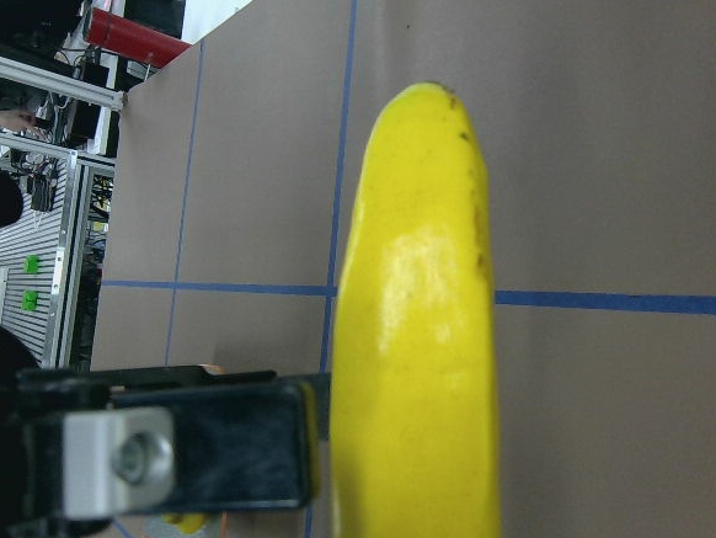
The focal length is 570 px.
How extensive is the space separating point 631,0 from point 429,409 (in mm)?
361

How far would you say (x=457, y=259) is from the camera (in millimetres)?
110

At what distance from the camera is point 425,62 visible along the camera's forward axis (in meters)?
0.50

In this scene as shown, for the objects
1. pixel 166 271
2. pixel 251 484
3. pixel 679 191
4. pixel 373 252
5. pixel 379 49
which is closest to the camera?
pixel 251 484

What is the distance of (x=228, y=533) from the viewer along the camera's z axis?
2.196 ft

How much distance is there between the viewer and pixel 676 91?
332mm

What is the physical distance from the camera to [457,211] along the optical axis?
11.3 centimetres

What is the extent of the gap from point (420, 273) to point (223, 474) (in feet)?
0.16

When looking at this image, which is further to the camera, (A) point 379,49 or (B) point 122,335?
(B) point 122,335

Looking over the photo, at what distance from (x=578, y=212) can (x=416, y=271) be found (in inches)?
11.67

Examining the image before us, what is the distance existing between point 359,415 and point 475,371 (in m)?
0.02

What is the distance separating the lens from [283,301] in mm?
641

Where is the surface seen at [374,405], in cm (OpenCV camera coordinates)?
(0.3, 2.6, 10.9)

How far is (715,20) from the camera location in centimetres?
31.9

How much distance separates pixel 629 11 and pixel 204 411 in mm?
383

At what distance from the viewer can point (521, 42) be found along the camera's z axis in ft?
1.39

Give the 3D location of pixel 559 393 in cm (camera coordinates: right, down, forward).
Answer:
(13.1, 8.1, 36.8)

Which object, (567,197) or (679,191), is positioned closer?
(679,191)

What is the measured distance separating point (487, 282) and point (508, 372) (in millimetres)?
307

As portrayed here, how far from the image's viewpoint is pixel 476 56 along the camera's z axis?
0.46 meters

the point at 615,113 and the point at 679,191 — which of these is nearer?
the point at 679,191

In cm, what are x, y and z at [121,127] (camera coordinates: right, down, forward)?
(-50.6, -30.3, 121.9)

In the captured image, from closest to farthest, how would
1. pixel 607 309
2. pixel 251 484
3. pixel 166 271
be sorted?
pixel 251 484 < pixel 607 309 < pixel 166 271
